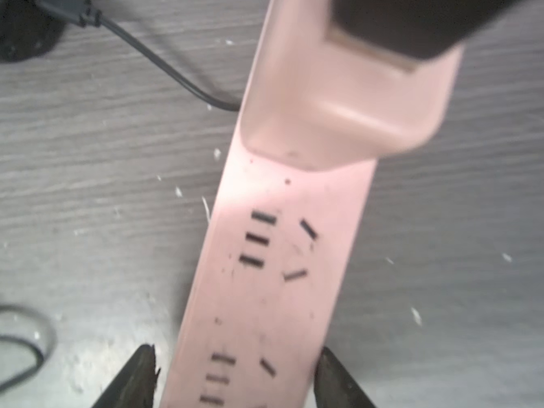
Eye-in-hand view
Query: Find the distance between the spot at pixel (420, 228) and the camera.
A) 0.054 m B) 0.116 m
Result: B
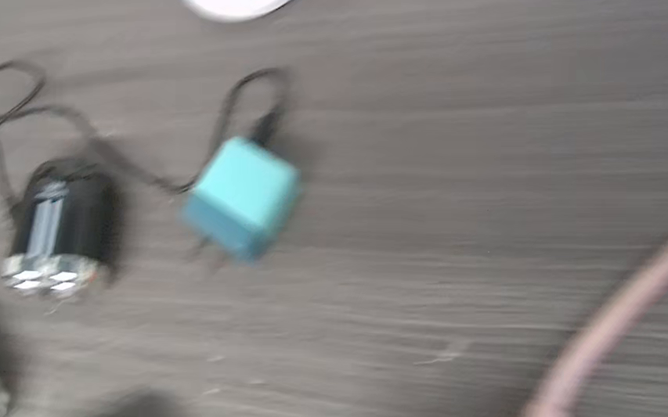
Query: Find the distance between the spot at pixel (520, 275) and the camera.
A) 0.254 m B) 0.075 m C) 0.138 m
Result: A
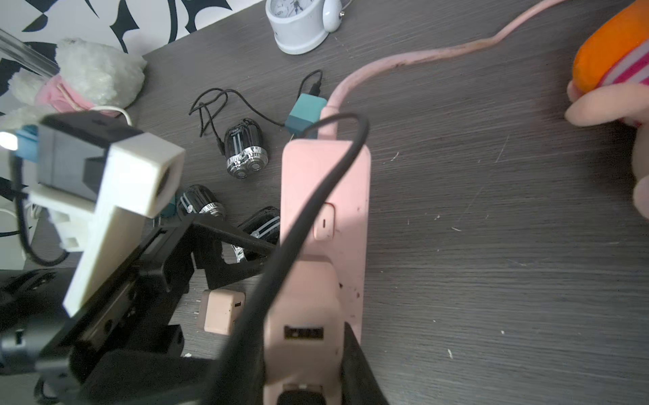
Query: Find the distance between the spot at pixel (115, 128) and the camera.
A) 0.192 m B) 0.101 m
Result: B
